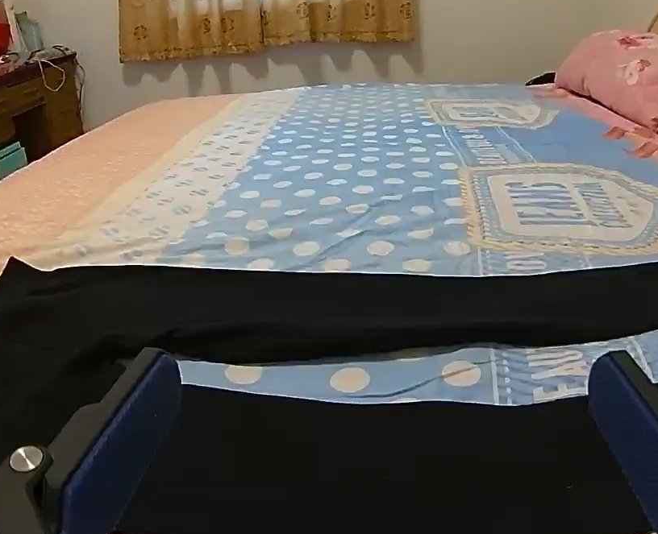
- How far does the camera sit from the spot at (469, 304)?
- approximately 0.46 m
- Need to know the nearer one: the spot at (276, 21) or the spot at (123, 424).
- the spot at (123, 424)
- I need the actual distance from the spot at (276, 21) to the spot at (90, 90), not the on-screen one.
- approximately 1.18 m
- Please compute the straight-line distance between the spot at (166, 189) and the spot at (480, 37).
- approximately 1.89 m
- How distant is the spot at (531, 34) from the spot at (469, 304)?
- approximately 2.13 m
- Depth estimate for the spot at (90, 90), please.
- approximately 2.48 m
